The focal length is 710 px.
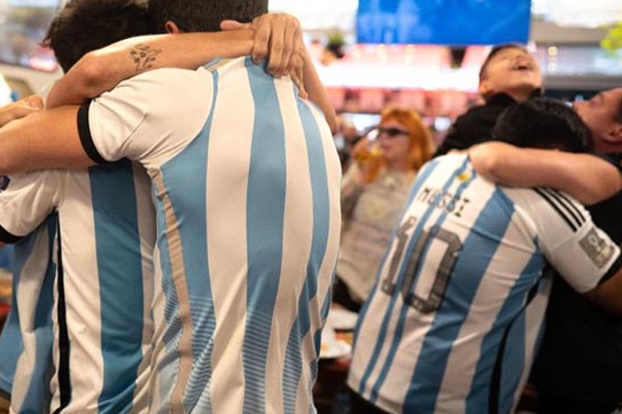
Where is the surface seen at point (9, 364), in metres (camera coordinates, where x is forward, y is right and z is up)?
(1.37, -0.59, -0.31)

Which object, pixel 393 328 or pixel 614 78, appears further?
pixel 614 78

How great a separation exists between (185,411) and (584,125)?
1469 millimetres

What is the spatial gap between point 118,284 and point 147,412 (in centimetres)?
24

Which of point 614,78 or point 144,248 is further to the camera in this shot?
point 614,78

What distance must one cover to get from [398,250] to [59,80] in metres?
1.15

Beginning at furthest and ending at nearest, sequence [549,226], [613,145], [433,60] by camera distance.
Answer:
[433,60] > [613,145] > [549,226]

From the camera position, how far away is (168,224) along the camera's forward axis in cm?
111

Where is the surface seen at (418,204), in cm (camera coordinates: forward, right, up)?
(210, 31, 1)

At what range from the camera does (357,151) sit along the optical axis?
12.7ft

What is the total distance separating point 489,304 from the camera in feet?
6.23

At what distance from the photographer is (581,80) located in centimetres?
1292

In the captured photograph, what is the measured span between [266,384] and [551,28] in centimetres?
1290

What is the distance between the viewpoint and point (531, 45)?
494 inches

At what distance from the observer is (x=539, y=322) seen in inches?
79.0

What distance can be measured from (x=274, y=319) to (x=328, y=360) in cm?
147

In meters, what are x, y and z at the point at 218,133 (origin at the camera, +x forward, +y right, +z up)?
(1.10, -0.14, 0.11)

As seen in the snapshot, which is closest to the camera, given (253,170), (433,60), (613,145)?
(253,170)

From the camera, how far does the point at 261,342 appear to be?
1.12 meters

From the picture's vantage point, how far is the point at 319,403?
275cm

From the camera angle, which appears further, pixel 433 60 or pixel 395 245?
pixel 433 60

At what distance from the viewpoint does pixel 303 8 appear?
5976mm

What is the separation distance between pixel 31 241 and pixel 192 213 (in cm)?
41
